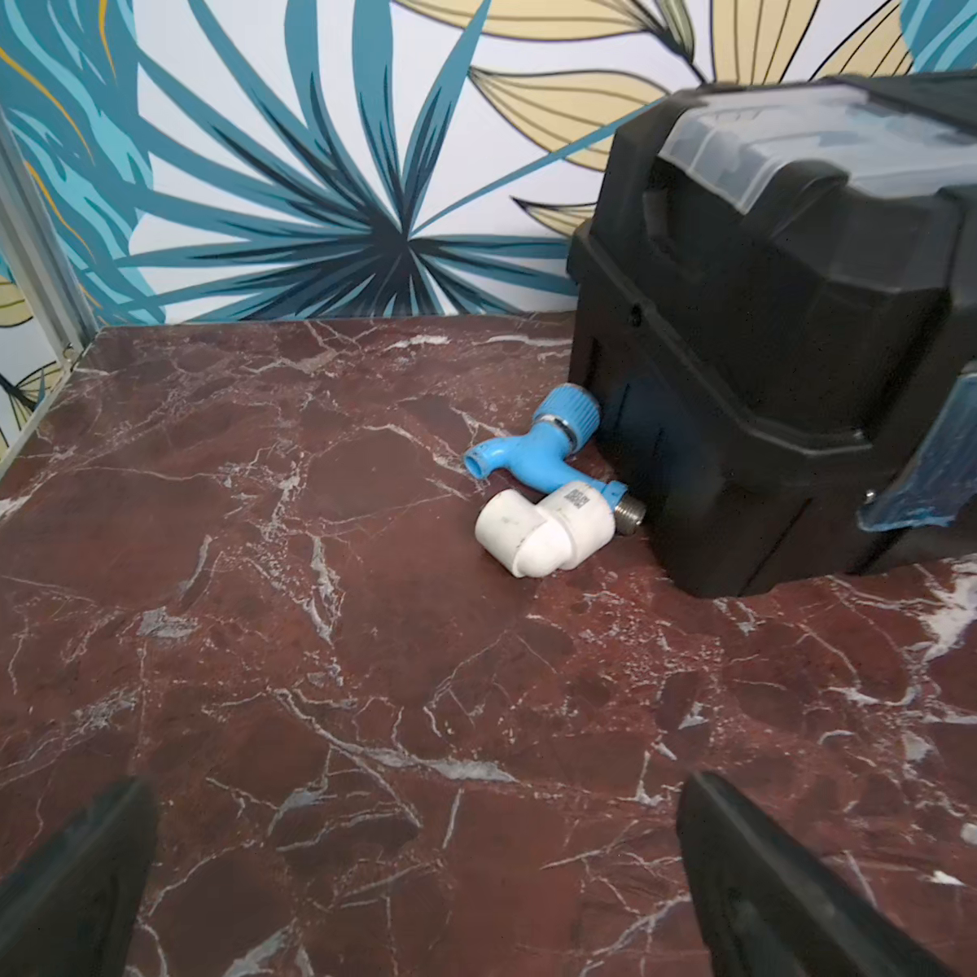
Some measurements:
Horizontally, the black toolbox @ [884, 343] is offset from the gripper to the right.
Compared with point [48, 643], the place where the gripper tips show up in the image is lower.
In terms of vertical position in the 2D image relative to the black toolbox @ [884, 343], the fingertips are further down.
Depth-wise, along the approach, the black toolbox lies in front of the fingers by 12 cm.
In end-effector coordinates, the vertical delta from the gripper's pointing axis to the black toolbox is 5 cm up.
